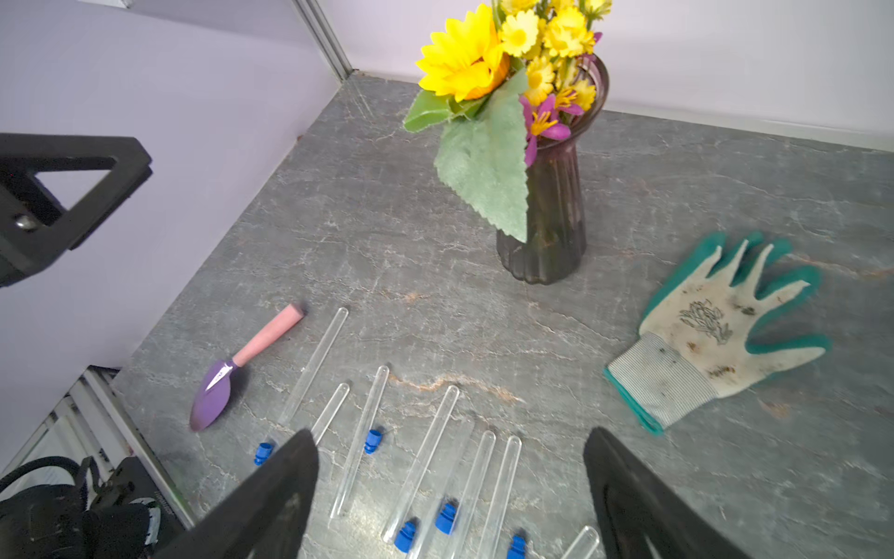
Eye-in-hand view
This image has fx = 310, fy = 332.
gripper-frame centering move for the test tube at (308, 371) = It's 19 centimeters left and 21 centimeters down.
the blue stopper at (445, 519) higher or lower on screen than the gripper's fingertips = Lower.
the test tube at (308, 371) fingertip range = 38 centimeters.
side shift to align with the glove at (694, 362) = 23 centimeters right.
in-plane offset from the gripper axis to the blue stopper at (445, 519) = 1 centimeter left / 25 centimeters down.
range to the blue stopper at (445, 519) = 30 centimeters.
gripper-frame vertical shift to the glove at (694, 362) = Go 12 centimeters down.
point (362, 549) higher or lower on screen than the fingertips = Lower.
